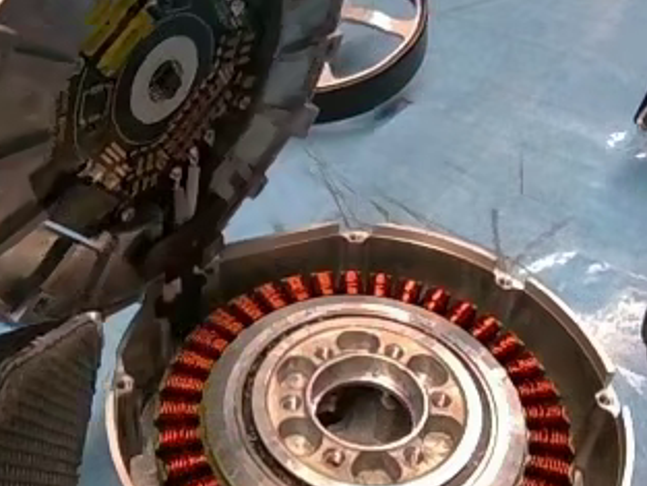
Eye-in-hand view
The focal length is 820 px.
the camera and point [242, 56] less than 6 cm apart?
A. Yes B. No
B
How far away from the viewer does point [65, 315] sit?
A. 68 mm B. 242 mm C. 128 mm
C
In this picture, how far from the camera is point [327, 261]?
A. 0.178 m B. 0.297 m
A
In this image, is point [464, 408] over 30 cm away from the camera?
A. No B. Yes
A
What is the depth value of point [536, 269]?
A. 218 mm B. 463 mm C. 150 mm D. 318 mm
A
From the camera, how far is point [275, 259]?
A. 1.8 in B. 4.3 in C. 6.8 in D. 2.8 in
C
